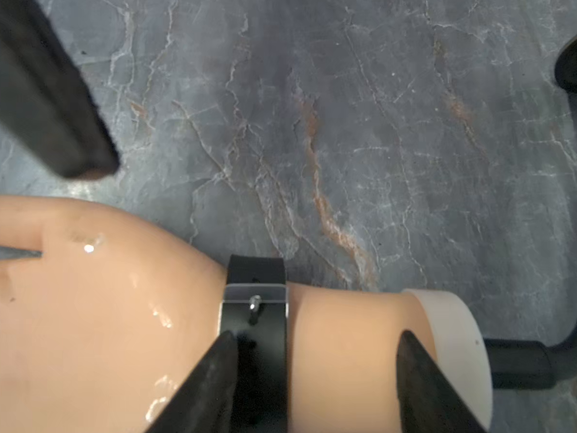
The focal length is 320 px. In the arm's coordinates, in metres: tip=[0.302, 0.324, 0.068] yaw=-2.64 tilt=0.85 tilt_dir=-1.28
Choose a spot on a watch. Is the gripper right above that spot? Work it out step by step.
Watch: at (253, 311)
Going straight down, the gripper lands at: (313, 352)
Error right in the picture ~ -0.019 m
Error up in the picture ~ 0.011 m
Picture right, in the arm's axes = (cos(yaw), sin(yaw)) = (cos(-2.64), sin(-2.64)) = (-0.877, -0.481)
Picture up, in the arm's axes = (-sin(yaw), cos(yaw)) = (0.481, -0.877)
Move = error right * picture right + error up * picture up = -0.019 * (-0.877, -0.481) + 0.011 * (0.481, -0.877) = (0.022, -0.001) m
New position = tip + move = (0.302, 0.324) + (0.022, -0.001) = (0.324, 0.323) m
Distance to move = sqrt(0.022**2 + (-0.001)**2) = 0.022 m
Lined up (within 0.02 m)? 0.022 >= 0.02, so no
